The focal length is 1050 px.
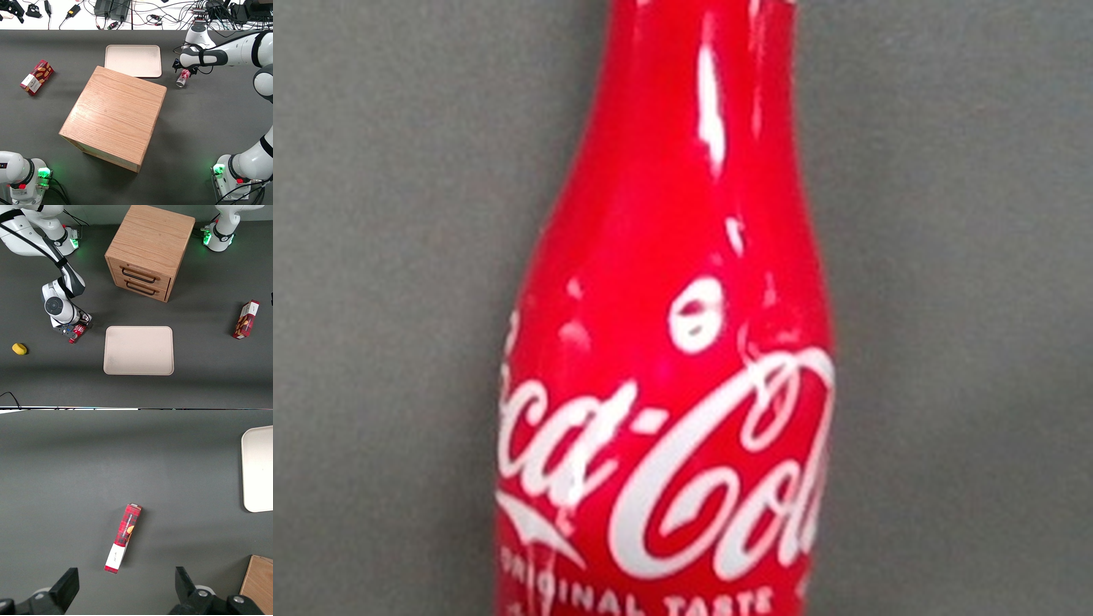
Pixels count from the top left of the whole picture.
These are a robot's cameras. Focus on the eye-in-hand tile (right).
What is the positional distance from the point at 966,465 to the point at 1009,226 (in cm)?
4.4

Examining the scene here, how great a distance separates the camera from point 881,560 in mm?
196

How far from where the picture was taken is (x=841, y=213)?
185 millimetres

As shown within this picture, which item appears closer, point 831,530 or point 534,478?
point 534,478

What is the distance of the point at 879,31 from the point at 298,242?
10.6 cm

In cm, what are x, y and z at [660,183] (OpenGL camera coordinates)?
(-0.3, 1.7, -14.4)

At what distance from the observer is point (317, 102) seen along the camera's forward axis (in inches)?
6.84

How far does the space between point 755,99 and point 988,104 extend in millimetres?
58

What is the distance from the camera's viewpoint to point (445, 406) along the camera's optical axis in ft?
0.601

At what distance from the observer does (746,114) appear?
0.481 ft

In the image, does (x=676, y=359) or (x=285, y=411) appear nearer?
(x=676, y=359)

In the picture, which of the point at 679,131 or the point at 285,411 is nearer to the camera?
the point at 679,131

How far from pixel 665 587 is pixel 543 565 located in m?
0.018

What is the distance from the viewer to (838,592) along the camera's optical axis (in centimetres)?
19.6

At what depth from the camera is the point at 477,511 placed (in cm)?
18.6

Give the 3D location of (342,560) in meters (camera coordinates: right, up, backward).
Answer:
(-0.062, -0.046, -0.185)

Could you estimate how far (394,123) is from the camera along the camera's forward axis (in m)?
0.176
